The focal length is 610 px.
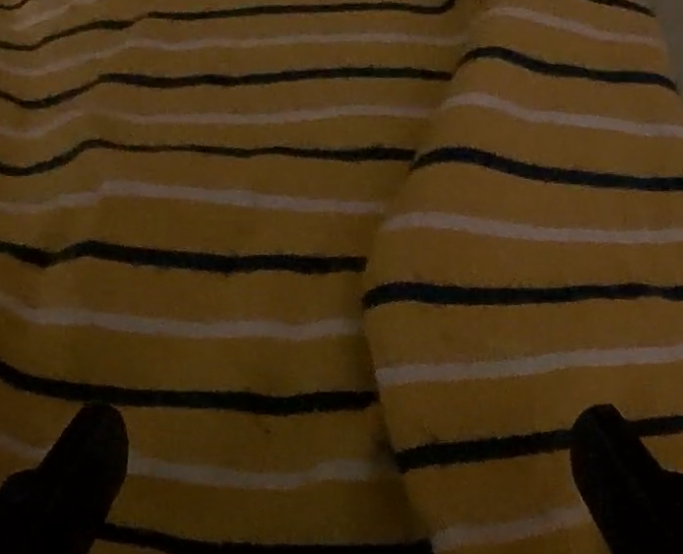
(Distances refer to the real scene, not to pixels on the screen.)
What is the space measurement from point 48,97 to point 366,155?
13.2 centimetres

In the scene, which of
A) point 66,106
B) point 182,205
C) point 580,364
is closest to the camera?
point 580,364

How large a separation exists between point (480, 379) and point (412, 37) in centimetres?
13.9

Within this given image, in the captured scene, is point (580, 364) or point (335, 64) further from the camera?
point (335, 64)

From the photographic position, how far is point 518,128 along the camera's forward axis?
174mm

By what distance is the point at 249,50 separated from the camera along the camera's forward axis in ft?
0.712

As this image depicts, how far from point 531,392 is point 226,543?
82 millimetres

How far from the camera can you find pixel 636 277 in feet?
0.521

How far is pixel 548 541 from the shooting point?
0.402ft

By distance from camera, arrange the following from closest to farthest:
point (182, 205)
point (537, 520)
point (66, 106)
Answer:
1. point (537, 520)
2. point (182, 205)
3. point (66, 106)

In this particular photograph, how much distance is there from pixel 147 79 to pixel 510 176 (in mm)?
136

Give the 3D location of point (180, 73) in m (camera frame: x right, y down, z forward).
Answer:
(-0.061, -0.076, 0.212)

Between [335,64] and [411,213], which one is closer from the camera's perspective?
[411,213]

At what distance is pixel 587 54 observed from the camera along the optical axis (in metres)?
0.188

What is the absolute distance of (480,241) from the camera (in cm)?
15.8

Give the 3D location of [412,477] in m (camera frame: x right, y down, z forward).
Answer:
(0.016, 0.045, 0.130)

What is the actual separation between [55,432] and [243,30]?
0.538 feet

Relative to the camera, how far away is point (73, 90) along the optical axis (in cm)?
21.3

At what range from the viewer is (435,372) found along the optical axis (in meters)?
0.142

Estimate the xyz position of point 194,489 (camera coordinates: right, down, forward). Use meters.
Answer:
(-0.036, 0.053, 0.140)

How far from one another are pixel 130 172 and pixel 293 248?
57 mm

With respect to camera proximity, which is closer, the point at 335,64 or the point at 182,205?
the point at 182,205

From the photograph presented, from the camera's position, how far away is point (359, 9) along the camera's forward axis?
0.227 meters
